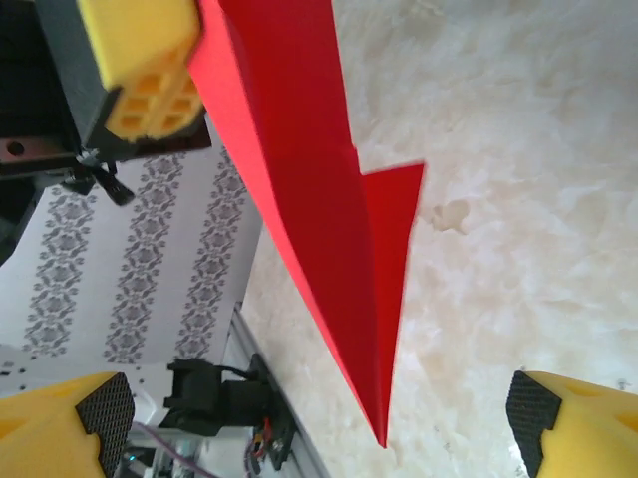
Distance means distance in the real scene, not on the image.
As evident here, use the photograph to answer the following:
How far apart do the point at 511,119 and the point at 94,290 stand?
74.9 centimetres

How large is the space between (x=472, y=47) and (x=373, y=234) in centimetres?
27.4

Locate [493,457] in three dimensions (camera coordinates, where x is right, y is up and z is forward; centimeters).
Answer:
(10.6, -13.0, 23.5)

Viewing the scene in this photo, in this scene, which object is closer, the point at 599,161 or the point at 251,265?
the point at 599,161

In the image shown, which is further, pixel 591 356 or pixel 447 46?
pixel 447 46

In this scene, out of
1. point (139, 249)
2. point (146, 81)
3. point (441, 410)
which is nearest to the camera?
point (146, 81)

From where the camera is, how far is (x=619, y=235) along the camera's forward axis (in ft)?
0.65

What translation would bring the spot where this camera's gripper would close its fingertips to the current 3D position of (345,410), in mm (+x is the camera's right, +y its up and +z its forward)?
(25, -132, 296)

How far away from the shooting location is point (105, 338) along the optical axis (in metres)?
0.76

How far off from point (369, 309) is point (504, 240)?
0.16 meters

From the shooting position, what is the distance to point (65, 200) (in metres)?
0.69

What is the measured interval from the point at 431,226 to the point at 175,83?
0.24 meters

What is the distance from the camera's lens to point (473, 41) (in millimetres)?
325

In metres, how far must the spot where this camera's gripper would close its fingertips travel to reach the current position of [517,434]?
0.05

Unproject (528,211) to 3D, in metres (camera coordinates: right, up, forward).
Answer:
(0.133, 0.020, 0.247)

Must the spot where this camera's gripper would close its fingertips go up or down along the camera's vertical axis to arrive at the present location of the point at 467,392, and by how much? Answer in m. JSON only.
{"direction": "down", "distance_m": 0.065}

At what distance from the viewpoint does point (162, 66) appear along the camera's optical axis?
13.2 cm

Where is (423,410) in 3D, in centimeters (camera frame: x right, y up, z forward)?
(7.9, -12.7, 29.5)

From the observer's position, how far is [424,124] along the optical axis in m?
0.36

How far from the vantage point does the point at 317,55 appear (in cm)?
11.8

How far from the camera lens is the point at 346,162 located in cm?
12.7

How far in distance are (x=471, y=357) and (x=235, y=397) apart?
0.36 meters

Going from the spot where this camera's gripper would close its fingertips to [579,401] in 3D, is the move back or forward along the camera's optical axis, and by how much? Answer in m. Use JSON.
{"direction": "back", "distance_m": 0.021}

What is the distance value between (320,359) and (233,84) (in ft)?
1.26

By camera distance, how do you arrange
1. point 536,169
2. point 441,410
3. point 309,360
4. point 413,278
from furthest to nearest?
point 309,360 > point 413,278 > point 441,410 > point 536,169

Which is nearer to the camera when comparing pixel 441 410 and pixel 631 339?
pixel 631 339

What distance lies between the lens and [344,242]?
13.1 cm
